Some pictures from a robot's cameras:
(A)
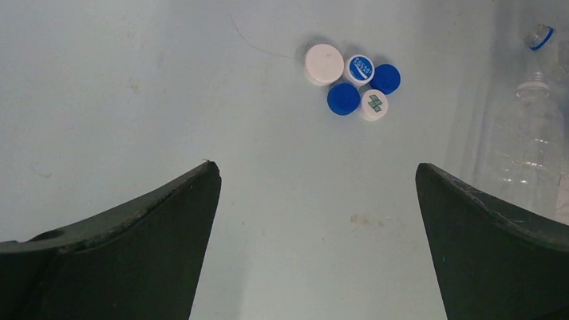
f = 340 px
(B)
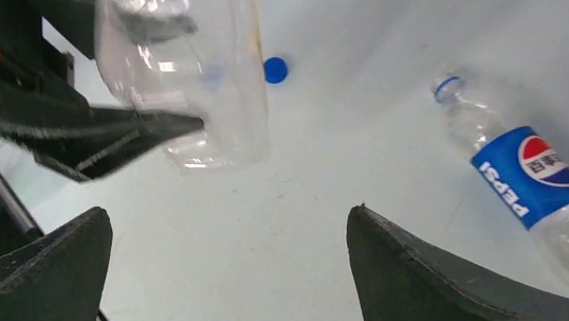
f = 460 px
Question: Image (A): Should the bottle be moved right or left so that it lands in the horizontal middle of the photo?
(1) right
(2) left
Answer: (2) left

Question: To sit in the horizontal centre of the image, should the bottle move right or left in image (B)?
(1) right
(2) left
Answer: (1) right

